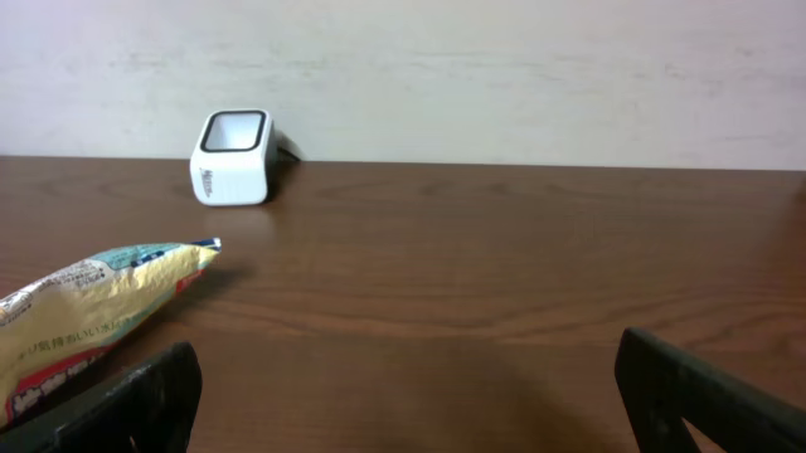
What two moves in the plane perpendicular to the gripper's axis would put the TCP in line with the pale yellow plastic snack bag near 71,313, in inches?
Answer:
Move 8.0 in to the left and 3.2 in down.
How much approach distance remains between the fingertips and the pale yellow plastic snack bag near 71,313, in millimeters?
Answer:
Around 131 mm to go.
